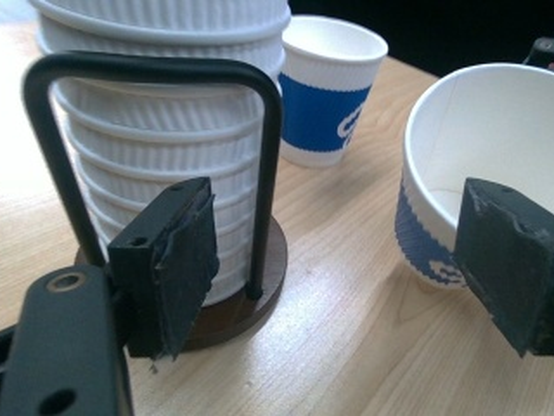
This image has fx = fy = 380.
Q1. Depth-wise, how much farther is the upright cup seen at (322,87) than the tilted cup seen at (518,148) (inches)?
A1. 3.4 inches

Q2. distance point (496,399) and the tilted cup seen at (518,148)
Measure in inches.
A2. 4.6 inches

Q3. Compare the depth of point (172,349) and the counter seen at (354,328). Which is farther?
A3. The counter seen at (354,328)

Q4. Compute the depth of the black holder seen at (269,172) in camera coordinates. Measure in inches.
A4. 5.3 inches

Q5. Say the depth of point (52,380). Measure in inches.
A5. 2.1 inches

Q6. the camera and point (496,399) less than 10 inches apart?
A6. Yep

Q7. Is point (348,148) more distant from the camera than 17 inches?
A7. Nope

